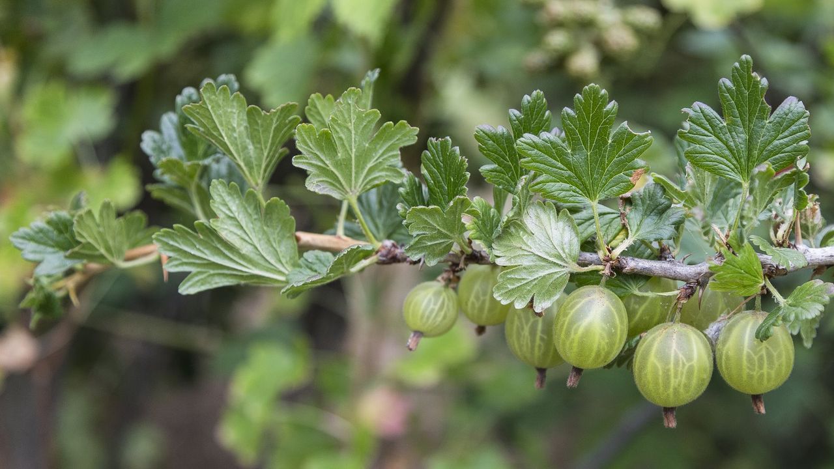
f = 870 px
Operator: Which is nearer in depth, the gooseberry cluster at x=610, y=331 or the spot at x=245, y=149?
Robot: The gooseberry cluster at x=610, y=331
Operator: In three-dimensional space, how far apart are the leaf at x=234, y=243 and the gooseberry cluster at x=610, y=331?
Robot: Around 87 millimeters
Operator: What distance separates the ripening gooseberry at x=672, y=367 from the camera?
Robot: Around 178 millimeters
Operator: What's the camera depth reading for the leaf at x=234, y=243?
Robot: Around 201 millimeters
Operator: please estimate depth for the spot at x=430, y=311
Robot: Around 204 millimeters
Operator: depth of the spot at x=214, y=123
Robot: Around 201 millimeters
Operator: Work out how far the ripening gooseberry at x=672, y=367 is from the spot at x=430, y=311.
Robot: Around 56 millimeters
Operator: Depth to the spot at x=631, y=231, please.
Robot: Around 189 millimeters
